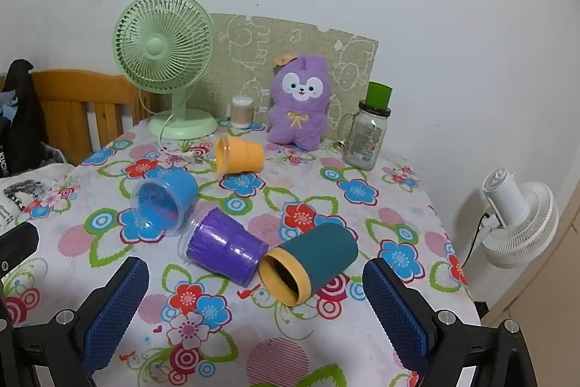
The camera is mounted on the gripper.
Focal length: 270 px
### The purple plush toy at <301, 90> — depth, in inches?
Around 22.0 inches

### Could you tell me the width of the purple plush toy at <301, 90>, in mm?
Around 127 millimeters

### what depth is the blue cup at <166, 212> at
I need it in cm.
Around 36.8 centimeters

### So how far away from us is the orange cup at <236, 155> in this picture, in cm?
Around 43.8 centimeters

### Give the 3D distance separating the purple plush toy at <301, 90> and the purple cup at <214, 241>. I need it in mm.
Around 421 millimeters

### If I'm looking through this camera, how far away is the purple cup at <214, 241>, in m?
Around 0.265 meters

